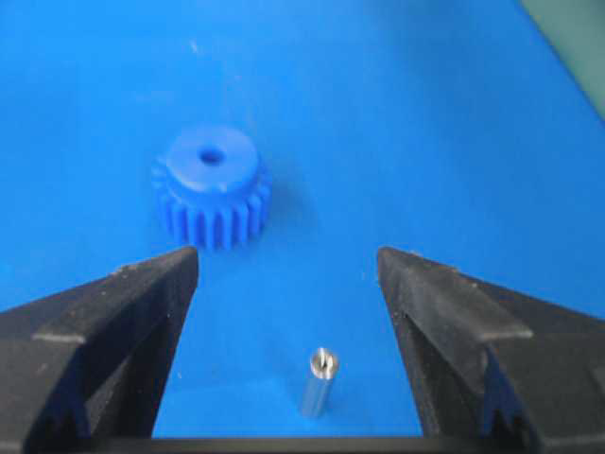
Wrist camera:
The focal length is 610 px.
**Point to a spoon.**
Not in this picture

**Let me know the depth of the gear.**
Roughly 30.3 cm

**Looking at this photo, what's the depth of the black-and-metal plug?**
No black-and-metal plug in this image

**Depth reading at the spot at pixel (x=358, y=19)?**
Roughly 46.1 cm

